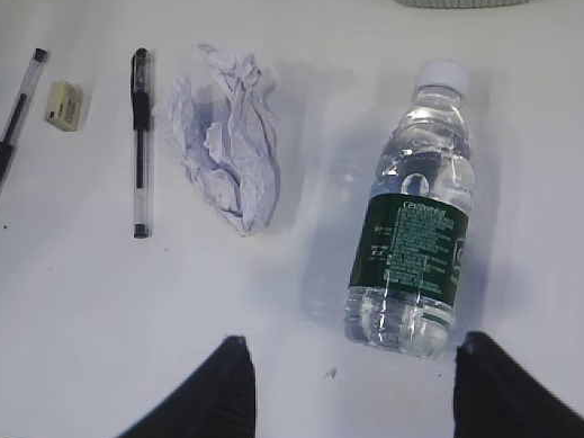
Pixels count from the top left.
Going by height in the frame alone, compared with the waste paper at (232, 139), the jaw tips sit lower.
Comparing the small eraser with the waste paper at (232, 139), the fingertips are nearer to the waste paper.
